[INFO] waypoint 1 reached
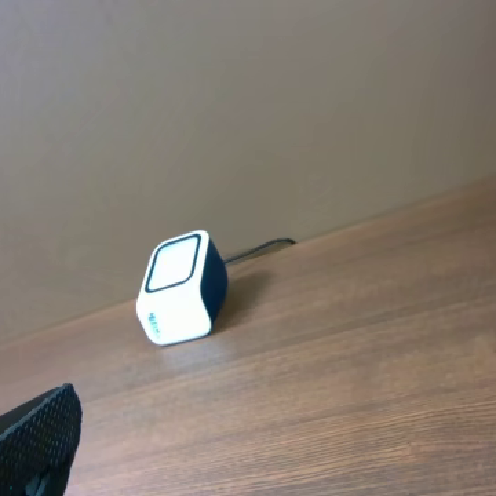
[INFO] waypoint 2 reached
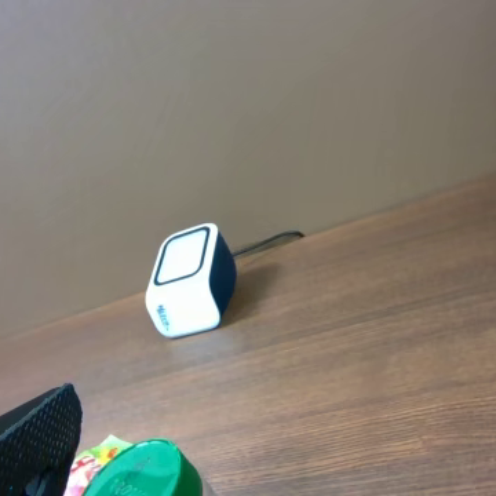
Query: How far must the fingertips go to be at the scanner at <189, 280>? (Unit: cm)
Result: 43.4
